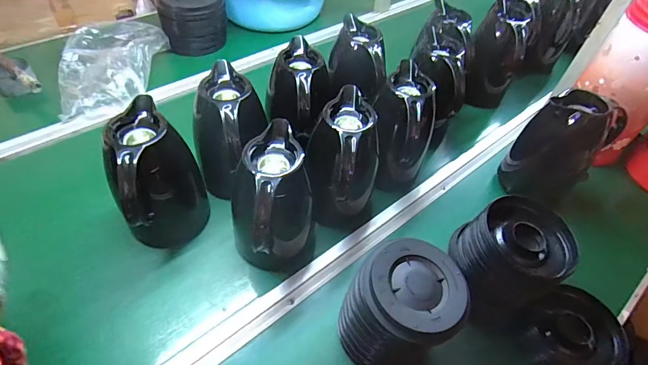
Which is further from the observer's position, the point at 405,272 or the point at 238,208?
the point at 238,208

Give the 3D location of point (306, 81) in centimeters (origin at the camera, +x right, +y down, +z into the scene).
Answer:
(-2.9, -16.1, 60.2)

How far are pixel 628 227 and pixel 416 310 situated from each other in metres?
0.563

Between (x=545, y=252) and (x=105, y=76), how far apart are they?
837 millimetres

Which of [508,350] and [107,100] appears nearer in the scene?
[508,350]

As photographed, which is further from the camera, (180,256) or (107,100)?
(107,100)

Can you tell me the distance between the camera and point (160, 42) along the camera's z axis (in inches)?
35.33

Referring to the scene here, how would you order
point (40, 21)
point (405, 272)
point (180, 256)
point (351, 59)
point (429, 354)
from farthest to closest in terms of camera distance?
1. point (40, 21)
2. point (351, 59)
3. point (180, 256)
4. point (429, 354)
5. point (405, 272)

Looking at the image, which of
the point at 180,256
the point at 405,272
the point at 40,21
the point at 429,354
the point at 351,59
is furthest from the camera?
the point at 40,21

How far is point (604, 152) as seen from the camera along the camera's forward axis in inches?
30.87

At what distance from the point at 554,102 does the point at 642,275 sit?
1.114ft

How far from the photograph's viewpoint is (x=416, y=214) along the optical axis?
2.291 ft

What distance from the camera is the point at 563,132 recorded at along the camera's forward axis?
64.7 cm

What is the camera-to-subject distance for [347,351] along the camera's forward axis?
0.521 metres

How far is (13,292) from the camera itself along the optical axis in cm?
54.1

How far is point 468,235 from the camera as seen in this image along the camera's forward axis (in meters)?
0.514

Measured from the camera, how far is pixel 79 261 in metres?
0.567

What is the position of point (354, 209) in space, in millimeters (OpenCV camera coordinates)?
(50, 44, 629)

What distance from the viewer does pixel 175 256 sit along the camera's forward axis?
23.82 inches

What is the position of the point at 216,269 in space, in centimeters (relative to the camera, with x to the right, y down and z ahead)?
(-16.9, 13.8, 60.0)

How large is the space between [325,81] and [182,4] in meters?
0.475

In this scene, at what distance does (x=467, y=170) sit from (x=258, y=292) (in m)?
0.458

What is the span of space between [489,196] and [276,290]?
0.439 meters
